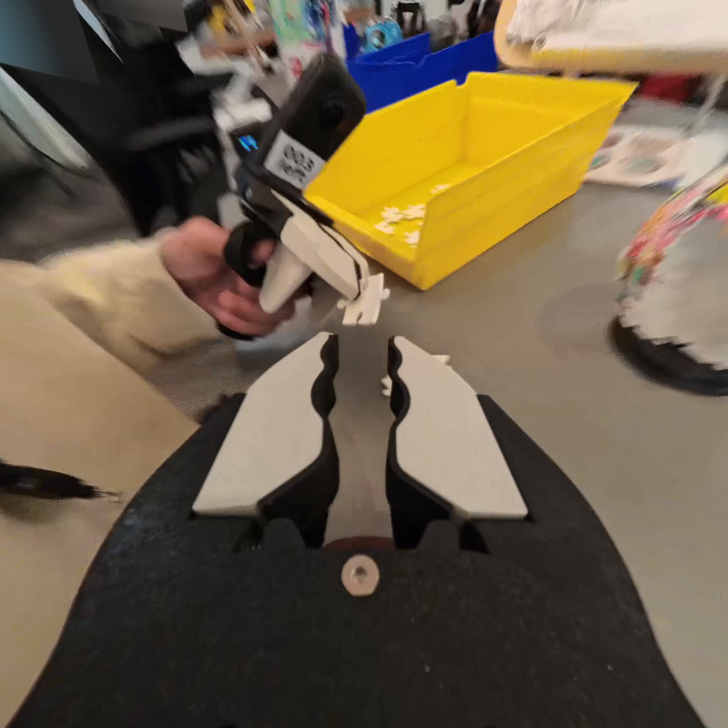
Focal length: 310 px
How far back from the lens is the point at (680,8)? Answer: Approximately 11.1 inches.
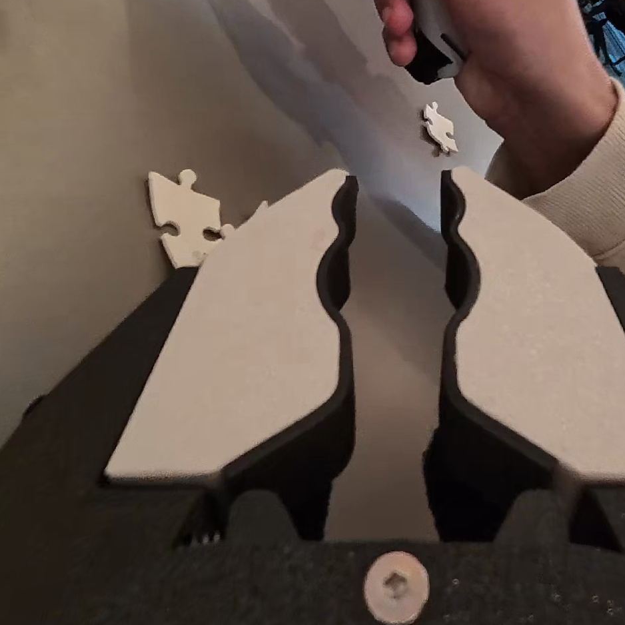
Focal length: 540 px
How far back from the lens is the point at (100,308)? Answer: Approximately 6.5 inches.
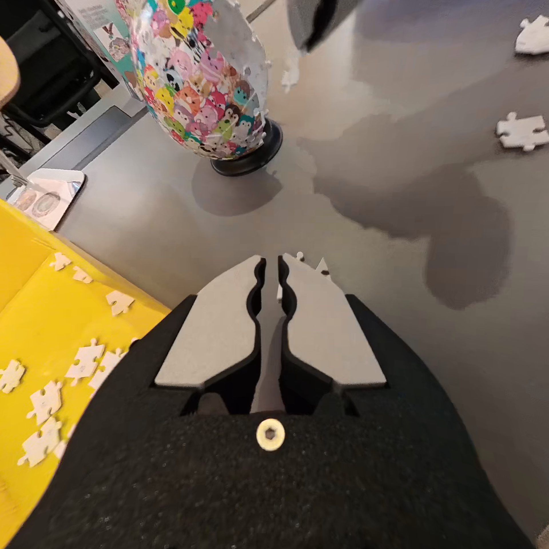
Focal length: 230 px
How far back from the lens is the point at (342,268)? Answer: Approximately 7.1 inches.
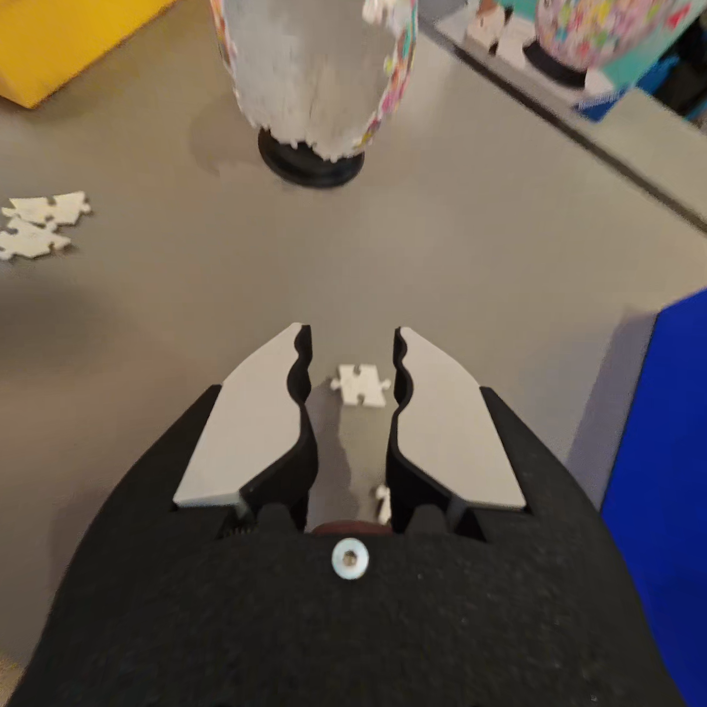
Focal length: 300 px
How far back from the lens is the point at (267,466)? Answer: Approximately 2.6 inches.
